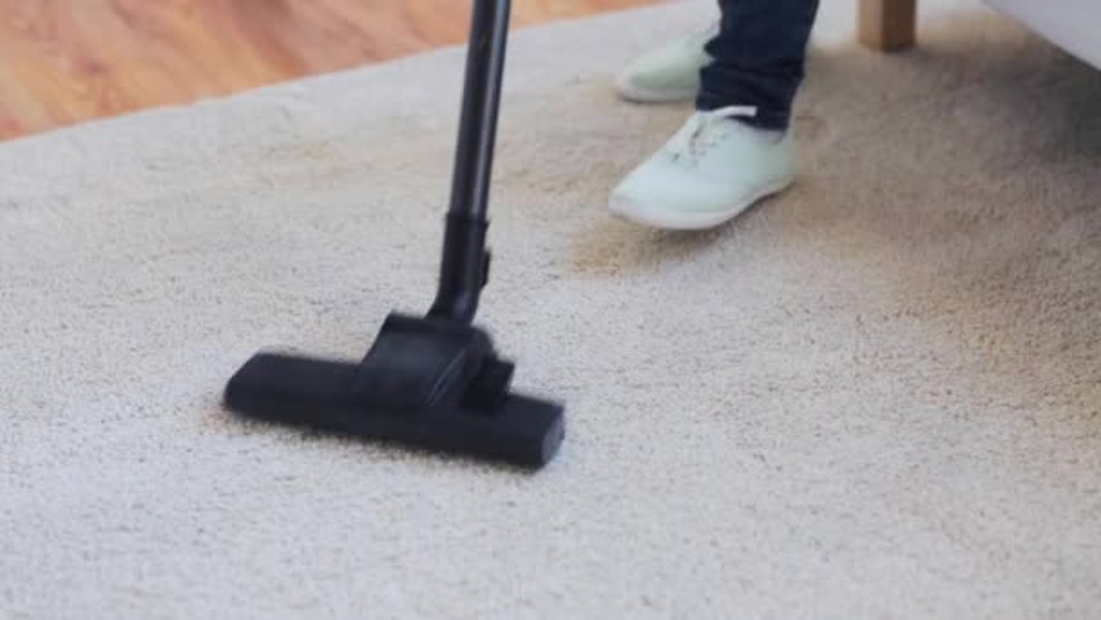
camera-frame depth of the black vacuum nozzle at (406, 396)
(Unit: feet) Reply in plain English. Roughly 5.8 feet from the viewpoint.
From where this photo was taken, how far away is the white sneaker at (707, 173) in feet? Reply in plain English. Looks like 7.0 feet.
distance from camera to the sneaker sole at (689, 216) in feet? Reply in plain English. About 6.8 feet from the camera.
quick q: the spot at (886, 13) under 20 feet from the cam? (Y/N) Y
